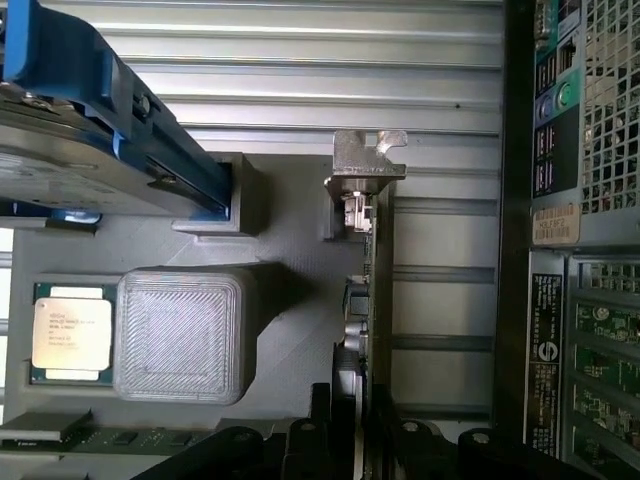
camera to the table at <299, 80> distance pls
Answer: The depth is 23.5 centimetres.
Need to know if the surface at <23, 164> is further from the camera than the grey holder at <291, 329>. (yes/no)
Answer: No
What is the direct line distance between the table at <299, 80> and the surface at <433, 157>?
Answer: Somewhere around 9.2 centimetres.
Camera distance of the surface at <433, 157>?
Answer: 23.2 centimetres, roughly.
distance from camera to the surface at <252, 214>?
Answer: Roughly 20.7 centimetres.
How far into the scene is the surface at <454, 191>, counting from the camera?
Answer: 23.1 centimetres, roughly.
